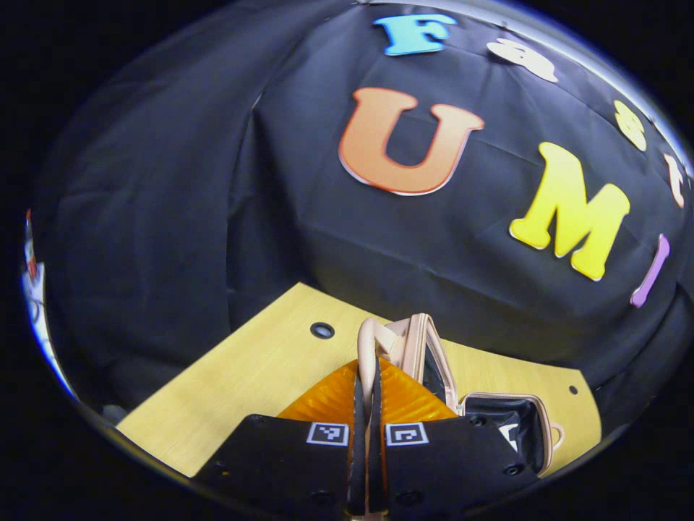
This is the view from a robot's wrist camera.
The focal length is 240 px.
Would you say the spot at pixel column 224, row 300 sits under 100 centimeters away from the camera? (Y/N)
Y

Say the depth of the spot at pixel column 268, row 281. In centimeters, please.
62.9 centimeters

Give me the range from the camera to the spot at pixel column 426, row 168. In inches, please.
16.6 inches

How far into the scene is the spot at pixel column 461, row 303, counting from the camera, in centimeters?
47.8 centimeters

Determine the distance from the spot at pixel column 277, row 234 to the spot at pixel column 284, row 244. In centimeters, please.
3.6 centimeters

